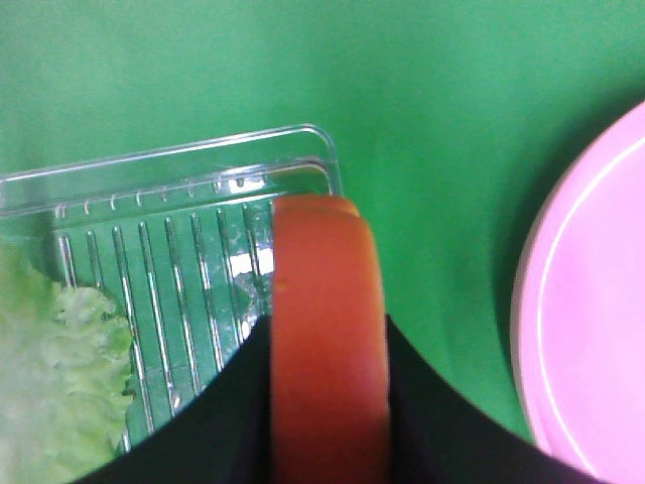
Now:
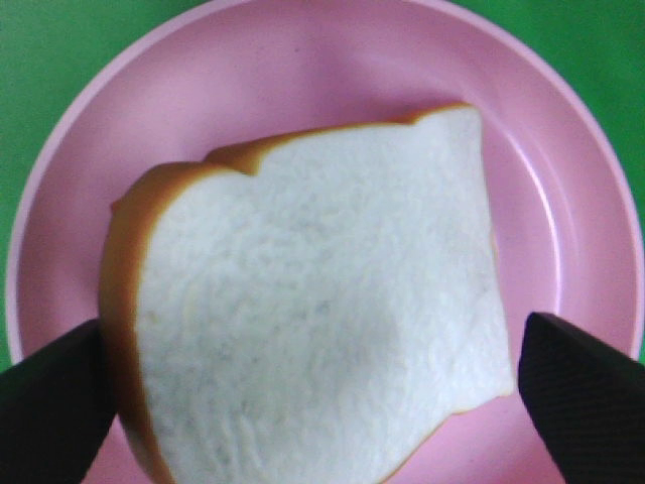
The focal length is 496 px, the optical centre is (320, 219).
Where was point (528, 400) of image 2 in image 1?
on the gripper
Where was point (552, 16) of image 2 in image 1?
out of view
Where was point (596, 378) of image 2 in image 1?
on the gripper
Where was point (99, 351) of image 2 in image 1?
on the gripper
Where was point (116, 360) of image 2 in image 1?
on the gripper
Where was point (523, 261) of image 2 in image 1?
out of view
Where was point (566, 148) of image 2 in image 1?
out of view
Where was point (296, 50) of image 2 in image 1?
out of view
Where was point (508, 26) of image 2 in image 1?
out of view
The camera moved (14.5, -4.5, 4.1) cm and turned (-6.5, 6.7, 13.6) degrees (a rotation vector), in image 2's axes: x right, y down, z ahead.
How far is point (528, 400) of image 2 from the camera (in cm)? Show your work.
In image 1: it moves with the camera, so can't triangulate
Depth ≈ 11.8 cm
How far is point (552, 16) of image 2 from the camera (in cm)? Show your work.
In image 1: out of view, so can't triangulate
Depth ≈ 19.6 cm
